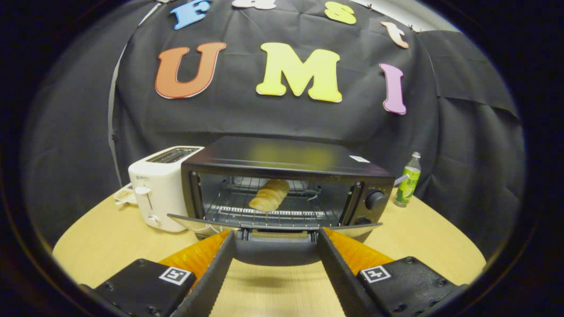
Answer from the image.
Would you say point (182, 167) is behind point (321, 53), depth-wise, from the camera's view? Nope.
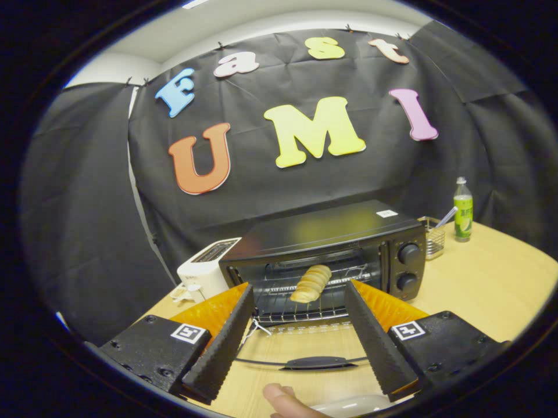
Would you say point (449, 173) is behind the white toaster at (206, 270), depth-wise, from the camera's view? Yep.
